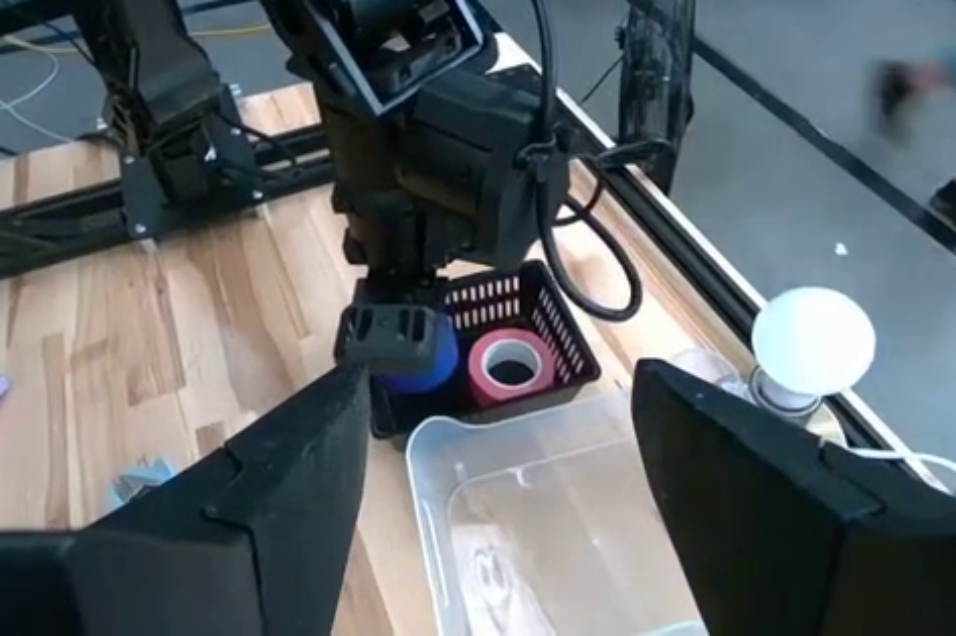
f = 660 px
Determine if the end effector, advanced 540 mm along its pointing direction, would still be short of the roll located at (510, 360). No
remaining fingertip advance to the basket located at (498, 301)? It's 375 mm.
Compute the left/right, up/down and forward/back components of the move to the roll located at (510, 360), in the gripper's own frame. The TCP reaches the roll located at (510, 360) after a tool-frame translation of 32 mm to the right, 178 mm down and 337 mm forward.
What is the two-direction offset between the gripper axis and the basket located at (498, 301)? It's 25 mm to the right and 147 mm down.
